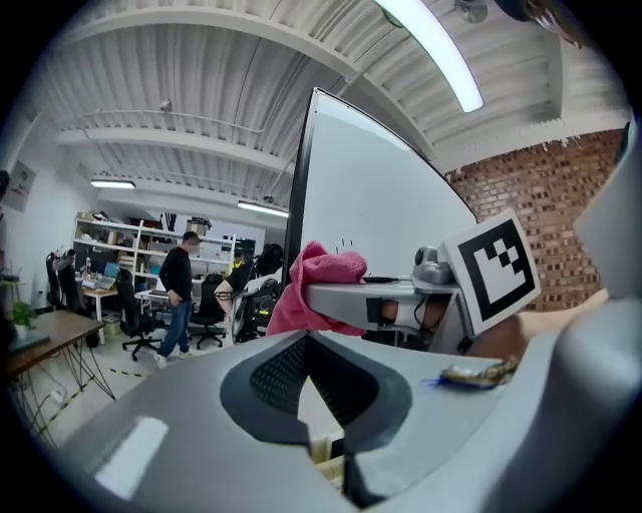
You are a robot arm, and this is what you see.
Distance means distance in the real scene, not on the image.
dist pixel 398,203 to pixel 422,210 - 11.5 centimetres
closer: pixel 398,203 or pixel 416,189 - Pixel 398,203
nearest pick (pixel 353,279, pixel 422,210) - Pixel 353,279
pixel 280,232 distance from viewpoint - 368.8 centimetres
